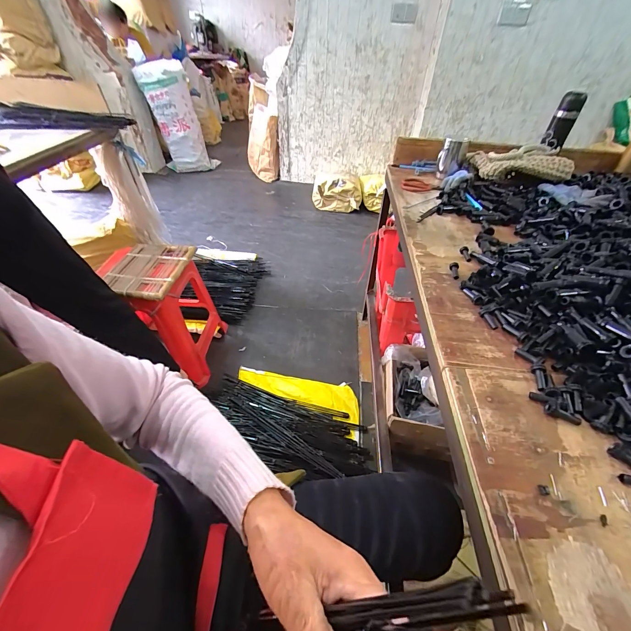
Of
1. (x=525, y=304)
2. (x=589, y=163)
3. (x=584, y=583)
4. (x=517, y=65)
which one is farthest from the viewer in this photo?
(x=517, y=65)

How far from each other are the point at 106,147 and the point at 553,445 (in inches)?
72.24

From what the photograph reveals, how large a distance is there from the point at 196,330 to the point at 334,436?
82.3 cm

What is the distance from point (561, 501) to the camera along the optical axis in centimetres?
31.7

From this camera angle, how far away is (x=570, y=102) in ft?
2.781

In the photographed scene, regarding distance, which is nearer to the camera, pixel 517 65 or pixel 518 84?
pixel 518 84

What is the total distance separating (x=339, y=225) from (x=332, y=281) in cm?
58.2

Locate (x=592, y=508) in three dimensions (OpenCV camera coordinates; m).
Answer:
(0.289, 0.201, 0.314)

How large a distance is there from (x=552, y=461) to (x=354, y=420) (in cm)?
82.2

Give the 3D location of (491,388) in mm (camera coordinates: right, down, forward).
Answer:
(242, 100, 415)

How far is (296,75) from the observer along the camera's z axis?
6.880ft

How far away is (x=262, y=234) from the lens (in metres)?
2.074

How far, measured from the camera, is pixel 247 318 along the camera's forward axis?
151.6cm

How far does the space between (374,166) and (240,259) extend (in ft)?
4.934

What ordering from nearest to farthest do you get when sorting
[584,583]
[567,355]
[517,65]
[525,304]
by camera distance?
[584,583], [567,355], [525,304], [517,65]

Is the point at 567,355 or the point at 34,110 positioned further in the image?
the point at 34,110

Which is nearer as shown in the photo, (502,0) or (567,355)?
(567,355)

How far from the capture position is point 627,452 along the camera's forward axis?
1.138 ft

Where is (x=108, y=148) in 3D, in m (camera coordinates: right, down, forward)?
(-0.939, -0.758, 1.365)

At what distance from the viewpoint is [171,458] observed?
0.330 m

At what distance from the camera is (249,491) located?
0.805 feet

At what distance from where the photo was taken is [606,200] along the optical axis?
0.712 m

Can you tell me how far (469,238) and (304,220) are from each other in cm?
157.1
